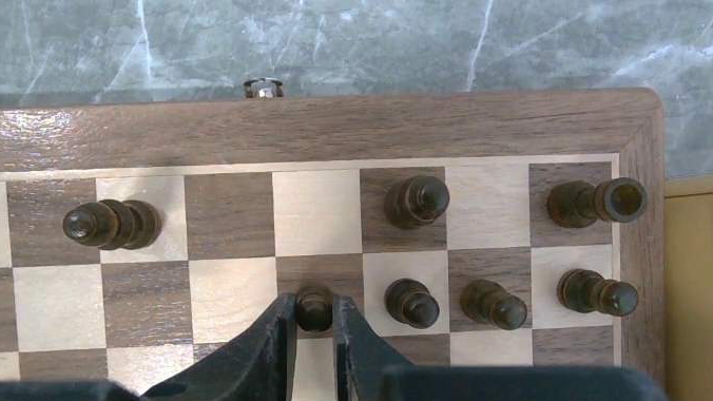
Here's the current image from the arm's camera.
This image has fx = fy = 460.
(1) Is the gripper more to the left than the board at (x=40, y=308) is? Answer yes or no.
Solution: No
